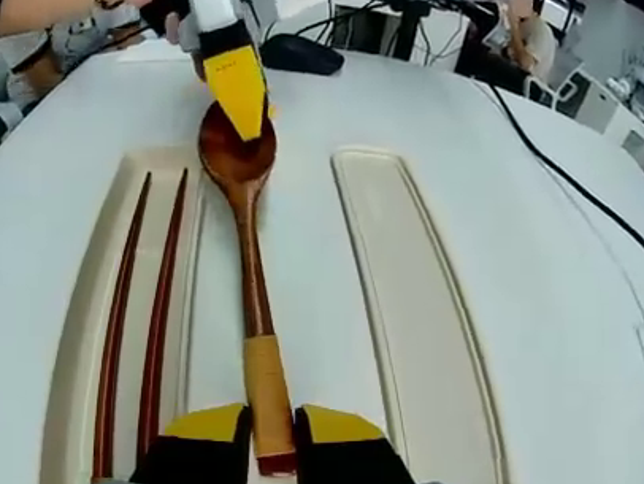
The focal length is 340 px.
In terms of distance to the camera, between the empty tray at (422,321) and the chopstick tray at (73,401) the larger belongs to the empty tray.
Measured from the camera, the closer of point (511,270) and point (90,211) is point (90,211).
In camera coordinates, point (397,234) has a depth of 0.194 meters.
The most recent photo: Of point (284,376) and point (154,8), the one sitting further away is point (154,8).
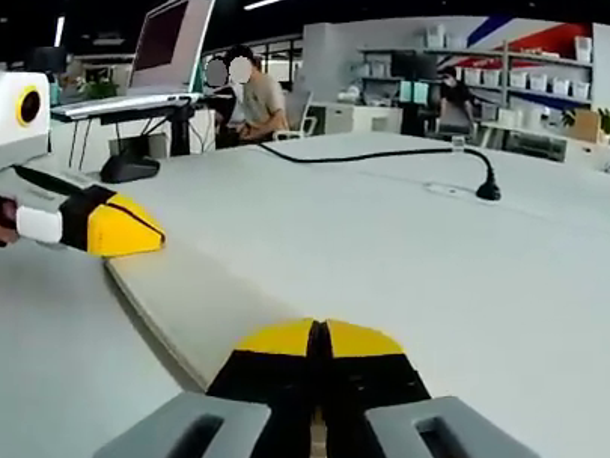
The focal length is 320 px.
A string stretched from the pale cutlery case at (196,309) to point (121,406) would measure 0.068 meters.
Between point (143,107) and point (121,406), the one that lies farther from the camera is point (143,107).
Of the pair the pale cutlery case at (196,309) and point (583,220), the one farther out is point (583,220).
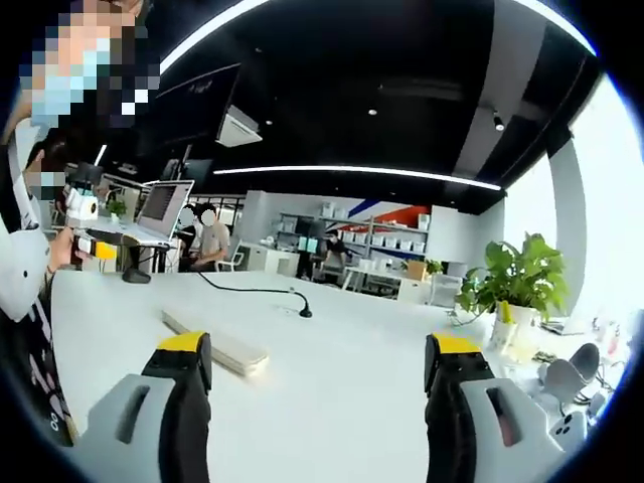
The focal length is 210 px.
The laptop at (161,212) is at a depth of 0.673 meters.
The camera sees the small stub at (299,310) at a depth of 0.630 meters.
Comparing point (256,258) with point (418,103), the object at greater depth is point (256,258).
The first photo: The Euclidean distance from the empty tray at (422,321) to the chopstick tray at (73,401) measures 0.164 meters.
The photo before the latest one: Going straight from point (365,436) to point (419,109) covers 4.282 meters.
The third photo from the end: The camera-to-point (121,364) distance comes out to 0.115 meters.
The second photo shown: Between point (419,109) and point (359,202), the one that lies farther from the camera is point (419,109).
